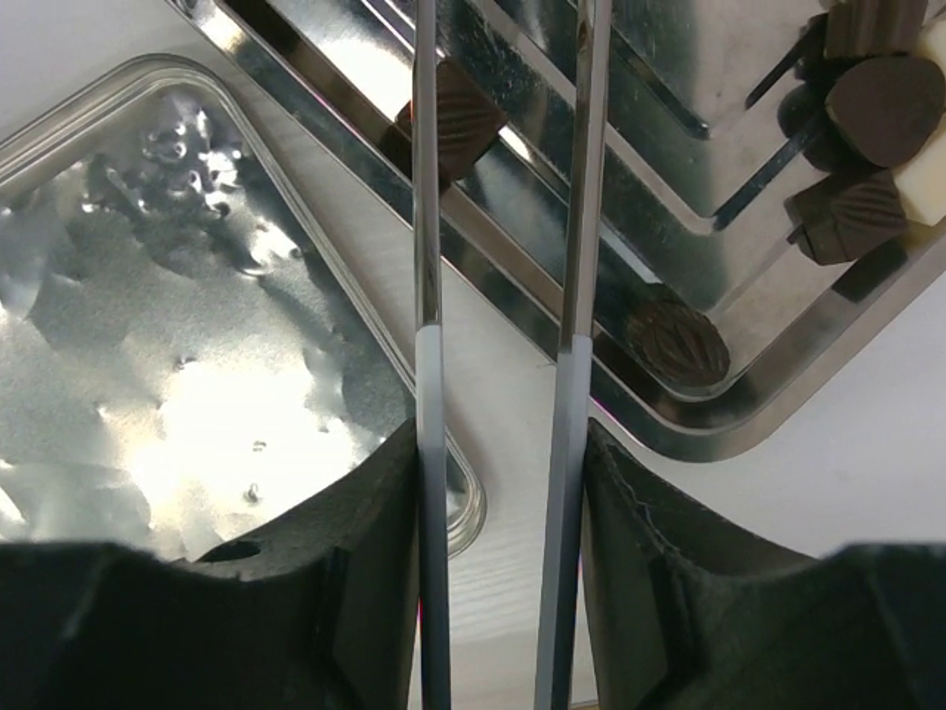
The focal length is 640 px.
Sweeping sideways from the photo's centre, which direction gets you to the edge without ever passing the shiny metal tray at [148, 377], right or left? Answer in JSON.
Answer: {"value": "right"}
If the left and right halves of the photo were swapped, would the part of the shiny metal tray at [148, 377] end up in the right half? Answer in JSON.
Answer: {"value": "yes"}
